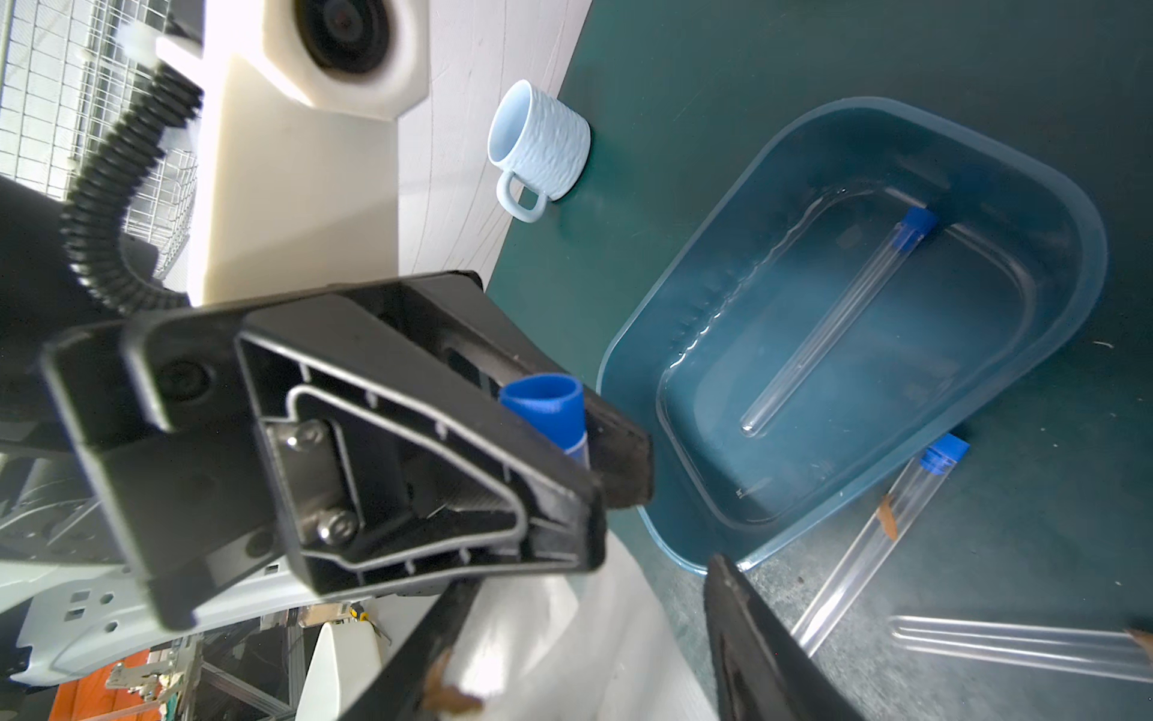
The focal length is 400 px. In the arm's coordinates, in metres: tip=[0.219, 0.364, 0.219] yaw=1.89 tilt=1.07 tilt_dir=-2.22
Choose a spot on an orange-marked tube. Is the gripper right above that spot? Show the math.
Orange-marked tube: pixel (874, 537)
Where the gripper would land: (856, 543)
Offset right in the picture ≈ 0.009 m
Offset up in the picture ≈ 0.003 m
Picture right, in the arm's axes = (cos(yaw), sin(yaw)) = (cos(1.89), sin(1.89)) = (-0.314, 0.949)
Picture up, in the arm's axes = (-sin(yaw), cos(yaw)) = (-0.949, -0.314)
Move = offset right · picture right + offset up · picture up = 0.009 · (-0.314, 0.949) + 0.003 · (-0.949, -0.314) = (-0.006, 0.008) m
Goal = tip + move = (0.219, 0.364) + (-0.006, 0.008) = (0.213, 0.372) m
Distance to move = √((-0.006)² + 0.008²) = 0.010 m
Lined up (within 0.02 m)? 0.010 < 0.02, so yes
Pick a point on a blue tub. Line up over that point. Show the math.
Blue tub: pixel (685, 280)
Where the gripper would land: (856, 543)
Offset right in the picture ≈ -0.061 m
Offset up in the picture ≈ 0.157 m
Picture right, in the arm's axes = (cos(yaw), sin(yaw)) = (cos(1.89), sin(1.89)) = (-0.314, 0.949)
Picture up, in the arm's axes = (-sin(yaw), cos(yaw)) = (-0.949, -0.314)
Move = offset right · picture right + offset up · picture up = -0.061 · (-0.314, 0.949) + 0.157 · (-0.949, -0.314) = (-0.130, -0.107) m
Goal = tip + move = (0.219, 0.364) + (-0.130, -0.107) = (0.089, 0.257) m
Distance to move = √((-0.130)² + (-0.107)²) = 0.168 m
Lined up already (within 0.02 m)? 0.168 ≥ 0.02, so no
